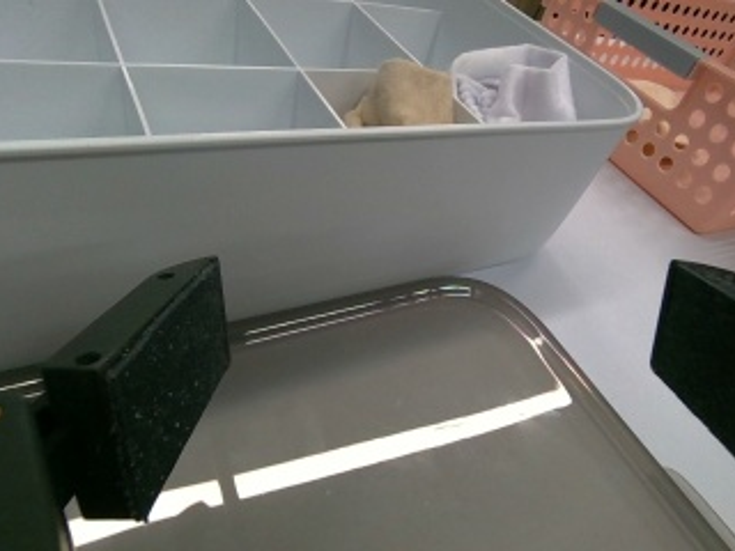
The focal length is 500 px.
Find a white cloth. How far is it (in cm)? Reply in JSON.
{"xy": [513, 88], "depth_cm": 21.7}
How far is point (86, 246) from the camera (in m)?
0.11
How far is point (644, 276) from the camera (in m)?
0.26
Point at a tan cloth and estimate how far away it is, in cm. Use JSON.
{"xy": [405, 99], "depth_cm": 19.5}
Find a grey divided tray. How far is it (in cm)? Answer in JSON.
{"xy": [127, 141], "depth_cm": 10.0}
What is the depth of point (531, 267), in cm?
23.6
